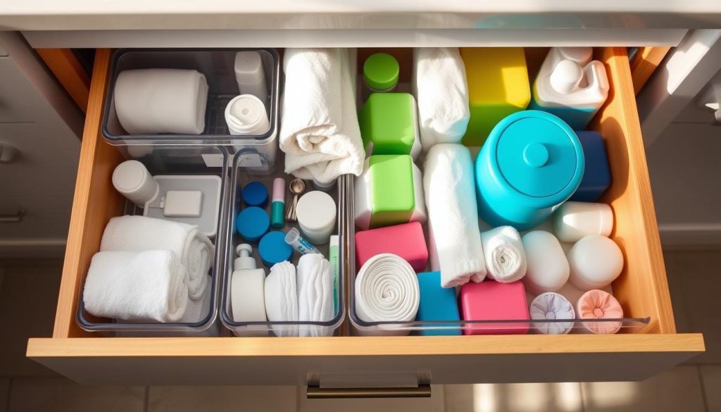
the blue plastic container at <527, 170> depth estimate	0.95 m
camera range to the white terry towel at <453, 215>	0.96 m
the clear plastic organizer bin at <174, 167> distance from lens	1.05 m
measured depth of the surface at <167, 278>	0.89 m
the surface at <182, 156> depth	1.02 m
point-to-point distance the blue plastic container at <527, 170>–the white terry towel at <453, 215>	0.09 m
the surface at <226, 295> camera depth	0.93 m
